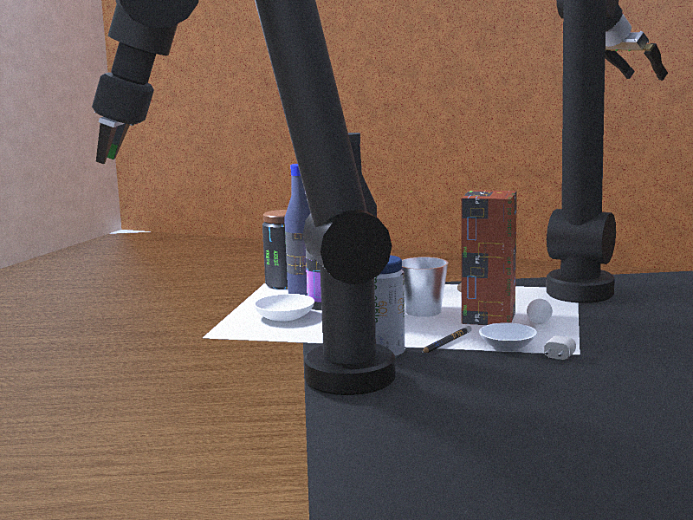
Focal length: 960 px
Between the ball at column 539, row 311 and the spot at pixel column 482, row 323, what's the distance? (Unit: feet) Answer in JSON. -> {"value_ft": 0.3}
From where this photo was taken, how far away is the bowl at column 283, row 303? (Unit: feet) Answer in JSON. -> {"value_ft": 5.3}
What distance separates the bowl at column 283, row 303 from the pencil at column 446, row 339? (Unit: feet) Answer in JSON. -> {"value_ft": 1.1}
What's the distance from my viewpoint to the ball at column 539, row 311? (Unit: feet) Answer in JSON. -> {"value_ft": 4.9}
What's the distance between the spot at pixel column 581, row 243 and the spot at pixel column 234, row 45? (Unit: feet) Answer in JSON. -> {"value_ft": 14.0}
Roughly how much farther back than the spot at pixel column 413, row 312 is the spot at pixel column 234, row 45? (Unit: feet) Answer in JSON. -> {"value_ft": 13.0}
